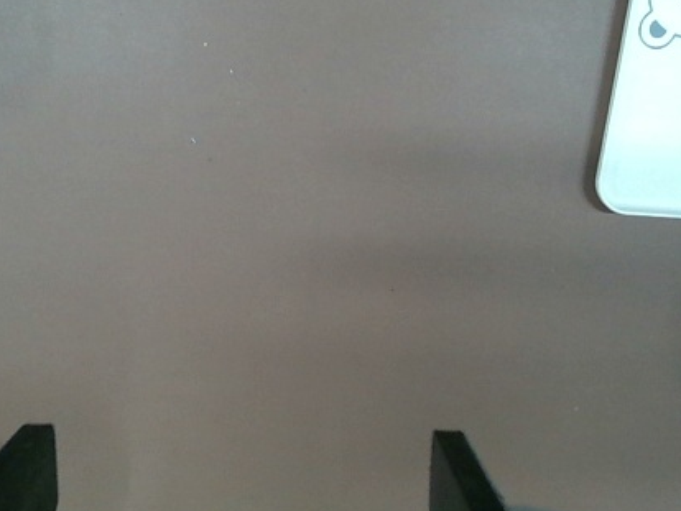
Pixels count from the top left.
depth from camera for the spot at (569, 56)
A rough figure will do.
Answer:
The scene depth at the spot at (569, 56) is 59 centimeters.
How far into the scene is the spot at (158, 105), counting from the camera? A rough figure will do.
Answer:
From the lens, the spot at (158, 105) is about 56 centimeters away.
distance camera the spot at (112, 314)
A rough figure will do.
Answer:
From the viewpoint of this photo, the spot at (112, 314) is 60 centimeters away.
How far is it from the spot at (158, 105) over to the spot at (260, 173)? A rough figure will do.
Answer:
distance from the spot at (158, 105) to the spot at (260, 173) is roughly 11 centimeters
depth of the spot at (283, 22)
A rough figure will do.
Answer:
In this image, the depth of the spot at (283, 22) is roughly 55 centimeters.
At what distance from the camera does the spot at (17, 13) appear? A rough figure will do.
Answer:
The estimated depth of the spot at (17, 13) from the camera is 52 centimeters.
